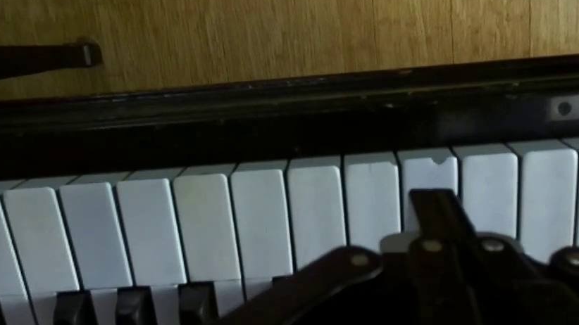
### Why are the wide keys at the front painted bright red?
They aren't red; they're white.

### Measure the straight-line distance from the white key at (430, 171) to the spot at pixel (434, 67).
8.1 cm

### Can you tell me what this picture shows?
A dark gripper is held over the white and black keys of a piano-style keyboard, with a light wooden surface beyond its dark edge.

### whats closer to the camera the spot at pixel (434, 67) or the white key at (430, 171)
The white key at (430, 171)

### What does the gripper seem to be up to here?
Possibly pressing keys on a keyboard.

